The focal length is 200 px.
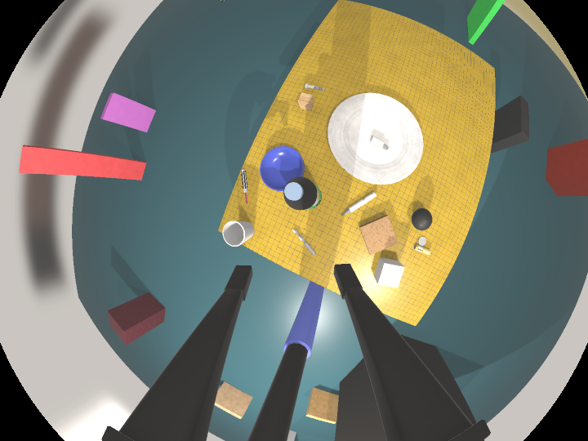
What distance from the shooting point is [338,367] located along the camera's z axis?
49.83 inches

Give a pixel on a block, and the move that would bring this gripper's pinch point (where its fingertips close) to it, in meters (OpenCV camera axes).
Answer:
(389, 272), offset (0.228, 0.095, 0.313)

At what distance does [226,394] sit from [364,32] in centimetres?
277.4

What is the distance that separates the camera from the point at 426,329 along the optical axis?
3.603ft

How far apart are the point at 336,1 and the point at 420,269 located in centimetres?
228.8

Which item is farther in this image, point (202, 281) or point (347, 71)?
point (202, 281)

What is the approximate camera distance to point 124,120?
3.912 feet

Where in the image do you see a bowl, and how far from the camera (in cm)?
(281, 167), 51.6 cm

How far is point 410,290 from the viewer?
1.531 ft

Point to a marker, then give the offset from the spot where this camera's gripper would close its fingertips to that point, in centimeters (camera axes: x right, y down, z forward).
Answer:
[360,203], offset (16.5, -7.1, 35.8)

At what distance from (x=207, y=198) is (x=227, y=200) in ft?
0.612

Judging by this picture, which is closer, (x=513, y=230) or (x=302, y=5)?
(x=513, y=230)

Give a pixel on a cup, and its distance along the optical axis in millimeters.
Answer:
(236, 232), 537 millimeters

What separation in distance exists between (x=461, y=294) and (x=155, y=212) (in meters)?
2.657

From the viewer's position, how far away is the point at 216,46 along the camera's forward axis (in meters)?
1.291

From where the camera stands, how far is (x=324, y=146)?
0.491 meters

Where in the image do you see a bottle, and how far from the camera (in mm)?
(297, 191), 321 mm

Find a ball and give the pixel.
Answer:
[421, 219]

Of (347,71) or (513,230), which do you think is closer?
(347,71)

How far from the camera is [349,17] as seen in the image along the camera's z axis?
0.424m

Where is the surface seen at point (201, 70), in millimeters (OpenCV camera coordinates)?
(-869, -1404, 1338)

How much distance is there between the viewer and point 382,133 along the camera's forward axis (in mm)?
451

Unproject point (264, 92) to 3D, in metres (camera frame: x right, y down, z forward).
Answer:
(-0.218, -0.936, 1.231)
